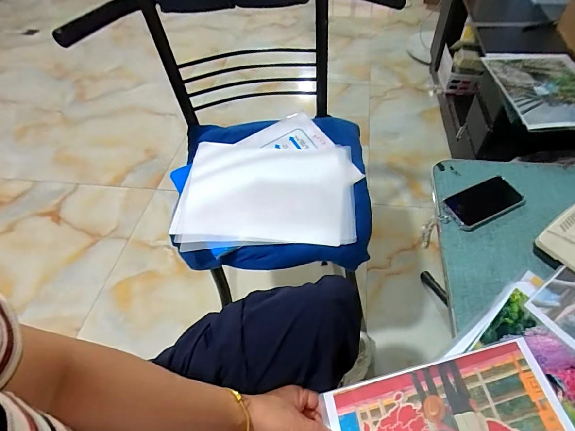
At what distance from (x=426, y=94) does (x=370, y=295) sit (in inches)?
43.01

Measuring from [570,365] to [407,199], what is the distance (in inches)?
32.45

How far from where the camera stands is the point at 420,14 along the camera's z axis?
215.2 centimetres

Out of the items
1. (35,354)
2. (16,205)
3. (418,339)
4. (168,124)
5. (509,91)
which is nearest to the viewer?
(35,354)

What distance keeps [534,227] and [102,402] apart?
2.251 feet

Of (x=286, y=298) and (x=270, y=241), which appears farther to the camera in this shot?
(x=270, y=241)

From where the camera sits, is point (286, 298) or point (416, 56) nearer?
point (286, 298)

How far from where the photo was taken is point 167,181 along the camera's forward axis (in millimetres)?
1334

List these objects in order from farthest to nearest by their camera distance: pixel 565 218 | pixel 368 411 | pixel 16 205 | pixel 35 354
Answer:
pixel 16 205 → pixel 565 218 → pixel 368 411 → pixel 35 354

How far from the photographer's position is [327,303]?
0.462 meters

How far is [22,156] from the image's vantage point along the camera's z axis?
1.602m

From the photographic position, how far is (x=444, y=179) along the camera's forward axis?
66.6cm

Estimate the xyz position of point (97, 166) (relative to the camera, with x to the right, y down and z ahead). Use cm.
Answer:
(-79.0, -20.7, 151.0)

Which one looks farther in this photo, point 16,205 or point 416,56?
point 416,56

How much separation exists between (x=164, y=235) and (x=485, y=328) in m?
1.039

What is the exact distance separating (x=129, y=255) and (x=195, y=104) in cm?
65.4

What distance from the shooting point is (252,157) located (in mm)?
711

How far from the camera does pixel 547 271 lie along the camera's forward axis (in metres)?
0.510

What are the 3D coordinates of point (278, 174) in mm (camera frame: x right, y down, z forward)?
(-17, -82, 678)

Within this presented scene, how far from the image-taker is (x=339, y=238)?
0.584 metres

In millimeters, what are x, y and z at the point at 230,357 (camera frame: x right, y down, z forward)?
(-70, 179, 432)

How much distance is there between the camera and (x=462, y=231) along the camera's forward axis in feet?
1.910

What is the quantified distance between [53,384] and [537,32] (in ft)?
4.419
